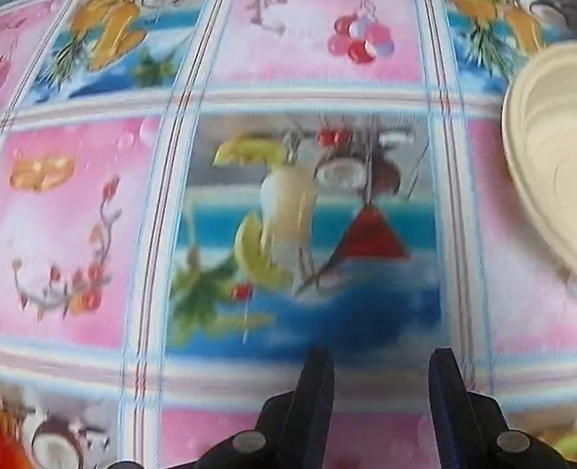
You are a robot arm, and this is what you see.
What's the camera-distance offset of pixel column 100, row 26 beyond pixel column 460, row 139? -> 58 millimetres
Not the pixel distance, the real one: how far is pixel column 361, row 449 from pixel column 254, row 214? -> 105 millimetres
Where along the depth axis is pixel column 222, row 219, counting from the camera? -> 185 millimetres
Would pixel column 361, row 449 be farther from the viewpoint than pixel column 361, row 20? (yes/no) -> no
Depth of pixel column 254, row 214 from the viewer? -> 185 millimetres
